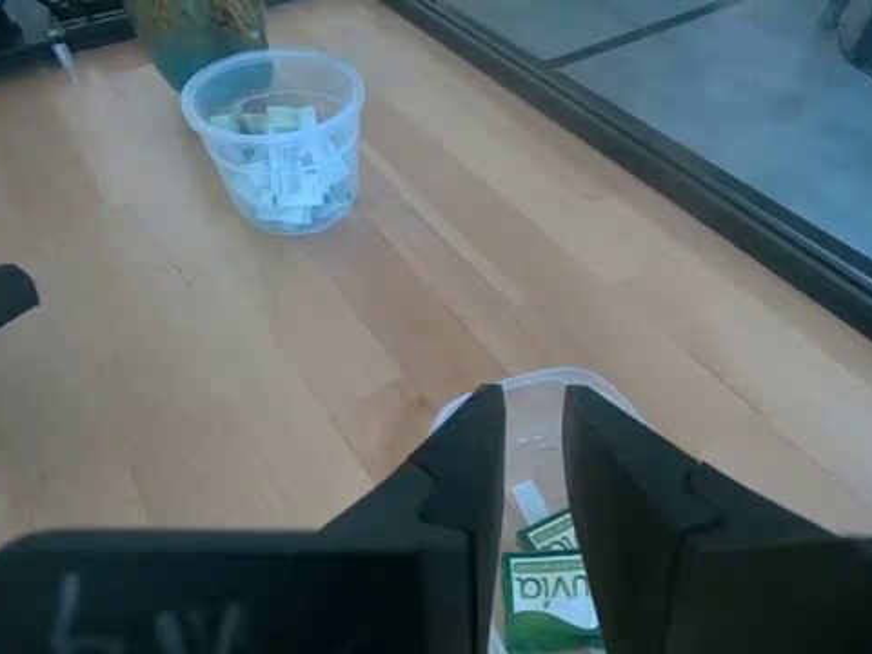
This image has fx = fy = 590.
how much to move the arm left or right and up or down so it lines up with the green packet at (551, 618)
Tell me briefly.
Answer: Adjust 1.9 cm right and 13.8 cm down.
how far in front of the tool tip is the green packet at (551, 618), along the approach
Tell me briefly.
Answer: That'd be 8.3 cm.
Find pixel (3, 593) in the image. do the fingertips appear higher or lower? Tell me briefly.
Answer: The fingertips are higher in the image.
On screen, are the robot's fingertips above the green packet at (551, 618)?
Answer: Yes.
